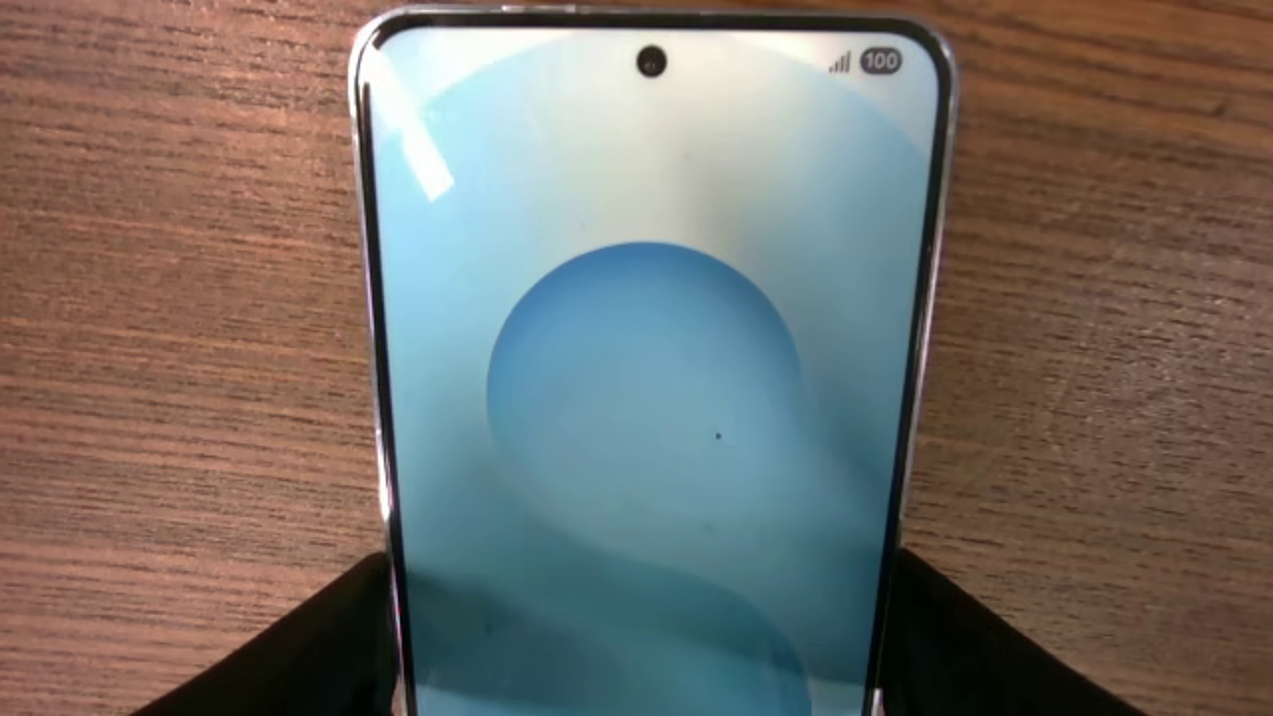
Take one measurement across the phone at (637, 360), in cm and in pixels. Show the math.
Real size: about 6.8 cm
Edges: (374, 360), (921, 360)
Size in pixels = 921 - 374 = 547 px
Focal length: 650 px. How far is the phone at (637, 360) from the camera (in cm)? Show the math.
Depth = focal length * real size / size in pixels = 650 * 6.8 / 547 = 8.1 cm
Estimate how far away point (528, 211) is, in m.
0.074
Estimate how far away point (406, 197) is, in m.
0.074
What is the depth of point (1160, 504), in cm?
9.7
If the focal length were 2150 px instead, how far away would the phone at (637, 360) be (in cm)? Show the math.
Depth = focal length * real size / size in pixels = 2150 * 6.8 / 547 = 26.7 cm
